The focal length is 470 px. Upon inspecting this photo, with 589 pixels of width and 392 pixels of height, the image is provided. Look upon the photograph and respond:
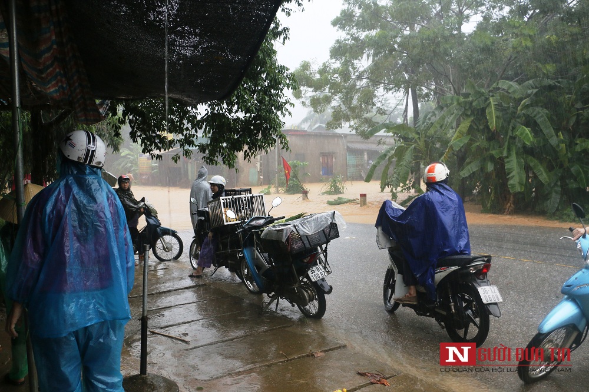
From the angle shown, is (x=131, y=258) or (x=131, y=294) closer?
(x=131, y=258)

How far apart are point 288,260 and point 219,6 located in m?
2.79

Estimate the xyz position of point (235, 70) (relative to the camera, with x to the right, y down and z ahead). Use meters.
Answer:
(-0.61, -1.30, 4.84)

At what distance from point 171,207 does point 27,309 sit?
901 inches

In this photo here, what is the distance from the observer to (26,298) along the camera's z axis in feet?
7.91

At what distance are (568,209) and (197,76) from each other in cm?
1285

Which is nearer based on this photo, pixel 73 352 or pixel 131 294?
pixel 73 352

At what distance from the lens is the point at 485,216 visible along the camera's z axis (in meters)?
15.3

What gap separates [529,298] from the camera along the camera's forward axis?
6.01m

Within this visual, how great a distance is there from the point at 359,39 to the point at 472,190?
9183 millimetres

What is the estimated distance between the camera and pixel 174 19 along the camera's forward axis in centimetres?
372

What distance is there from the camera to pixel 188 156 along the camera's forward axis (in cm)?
720

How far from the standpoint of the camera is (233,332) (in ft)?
15.9

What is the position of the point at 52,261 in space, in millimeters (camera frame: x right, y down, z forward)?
(-1262, 340, 2436)

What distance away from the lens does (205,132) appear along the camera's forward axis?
7.04 meters

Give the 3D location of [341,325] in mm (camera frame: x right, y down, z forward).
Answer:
(532, 1468, 5297)

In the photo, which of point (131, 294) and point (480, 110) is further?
point (480, 110)

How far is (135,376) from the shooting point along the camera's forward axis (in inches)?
143

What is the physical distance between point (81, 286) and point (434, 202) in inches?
131

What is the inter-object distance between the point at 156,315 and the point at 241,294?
1.38 m

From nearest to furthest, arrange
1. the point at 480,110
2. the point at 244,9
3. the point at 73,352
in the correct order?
the point at 73,352 < the point at 244,9 < the point at 480,110

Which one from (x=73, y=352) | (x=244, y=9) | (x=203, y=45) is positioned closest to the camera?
(x=73, y=352)

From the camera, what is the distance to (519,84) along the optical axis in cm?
1803
